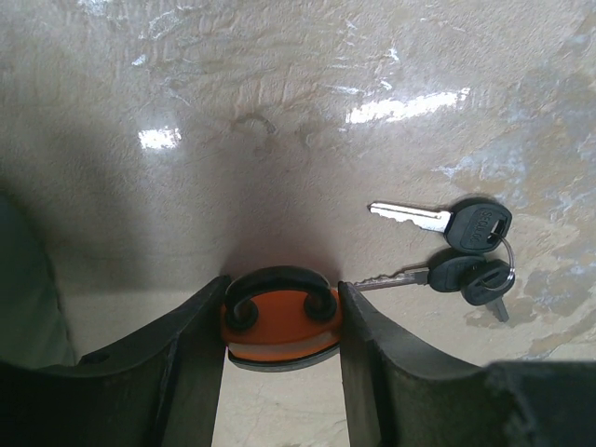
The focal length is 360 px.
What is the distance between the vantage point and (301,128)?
0.375 ft

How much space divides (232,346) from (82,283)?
0.069 metres

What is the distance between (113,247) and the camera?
13.4cm

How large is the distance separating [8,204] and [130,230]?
0.037m

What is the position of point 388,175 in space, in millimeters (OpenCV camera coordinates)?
(30, -18, 126)

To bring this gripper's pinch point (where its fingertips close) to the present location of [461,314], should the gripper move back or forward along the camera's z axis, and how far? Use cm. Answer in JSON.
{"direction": "forward", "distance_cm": 2.6}

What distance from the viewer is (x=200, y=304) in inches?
4.26

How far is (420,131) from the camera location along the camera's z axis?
0.387ft

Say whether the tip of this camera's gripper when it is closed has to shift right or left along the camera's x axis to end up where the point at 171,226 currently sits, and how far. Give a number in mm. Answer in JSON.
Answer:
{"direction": "left", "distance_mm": 40}

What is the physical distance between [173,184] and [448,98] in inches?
3.66

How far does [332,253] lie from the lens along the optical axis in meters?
0.145

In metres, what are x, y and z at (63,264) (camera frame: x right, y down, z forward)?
(-0.091, 0.014, 0.136)

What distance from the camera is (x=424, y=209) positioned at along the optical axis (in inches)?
5.36

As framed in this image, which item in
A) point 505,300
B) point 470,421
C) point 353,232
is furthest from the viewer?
point 505,300

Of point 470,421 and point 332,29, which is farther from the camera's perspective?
point 332,29

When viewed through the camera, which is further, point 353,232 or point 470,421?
point 353,232

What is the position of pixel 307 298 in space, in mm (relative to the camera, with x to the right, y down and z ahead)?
(1, 25, 128)

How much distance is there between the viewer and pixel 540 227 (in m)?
0.146

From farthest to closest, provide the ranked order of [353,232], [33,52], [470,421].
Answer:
[353,232] → [33,52] → [470,421]

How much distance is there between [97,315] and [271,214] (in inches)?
3.54

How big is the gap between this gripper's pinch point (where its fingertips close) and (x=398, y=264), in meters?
0.048

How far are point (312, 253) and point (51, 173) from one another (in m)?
0.093

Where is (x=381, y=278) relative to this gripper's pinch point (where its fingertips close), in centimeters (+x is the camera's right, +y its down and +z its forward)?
(4.1, -0.2, 0.7)

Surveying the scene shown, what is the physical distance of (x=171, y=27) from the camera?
9.5 cm

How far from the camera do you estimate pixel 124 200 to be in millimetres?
124

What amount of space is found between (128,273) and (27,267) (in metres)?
0.034

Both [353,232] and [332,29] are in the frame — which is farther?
[353,232]
